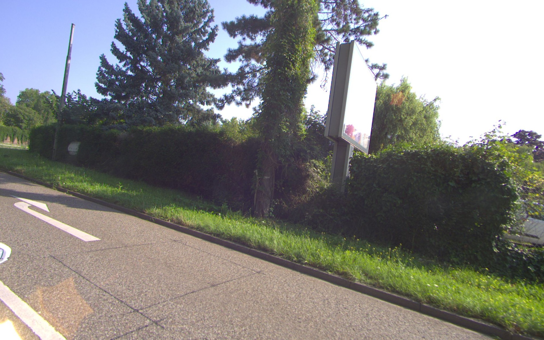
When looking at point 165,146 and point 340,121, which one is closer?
point 340,121

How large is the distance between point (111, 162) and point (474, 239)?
16.2m

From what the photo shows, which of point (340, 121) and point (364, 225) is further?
point (340, 121)

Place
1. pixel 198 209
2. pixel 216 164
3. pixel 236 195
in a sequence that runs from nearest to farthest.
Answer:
pixel 198 209
pixel 236 195
pixel 216 164

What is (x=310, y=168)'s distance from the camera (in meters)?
8.08

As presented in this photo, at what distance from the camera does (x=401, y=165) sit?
6.81 m

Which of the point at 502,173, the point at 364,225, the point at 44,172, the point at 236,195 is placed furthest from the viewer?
the point at 44,172

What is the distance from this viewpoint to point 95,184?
1048cm

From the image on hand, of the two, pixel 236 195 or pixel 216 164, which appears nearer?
pixel 236 195

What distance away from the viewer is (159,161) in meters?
12.6

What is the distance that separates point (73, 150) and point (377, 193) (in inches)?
756

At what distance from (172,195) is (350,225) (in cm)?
630

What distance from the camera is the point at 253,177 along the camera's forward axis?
969 cm

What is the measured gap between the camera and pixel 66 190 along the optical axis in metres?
9.34

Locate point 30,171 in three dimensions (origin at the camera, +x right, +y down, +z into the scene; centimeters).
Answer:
(-1006, -24, 1158)

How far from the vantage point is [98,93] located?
58.7 feet

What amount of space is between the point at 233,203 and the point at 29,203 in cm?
525

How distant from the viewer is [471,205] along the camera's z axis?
6.11 metres

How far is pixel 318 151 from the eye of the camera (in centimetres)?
899

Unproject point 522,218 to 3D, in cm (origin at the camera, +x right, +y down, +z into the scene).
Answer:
(545, 87, 613)

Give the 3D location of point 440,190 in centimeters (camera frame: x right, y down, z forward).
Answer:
(380, 28, 635)

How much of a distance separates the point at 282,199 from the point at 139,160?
27.4 ft

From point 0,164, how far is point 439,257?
1810 cm
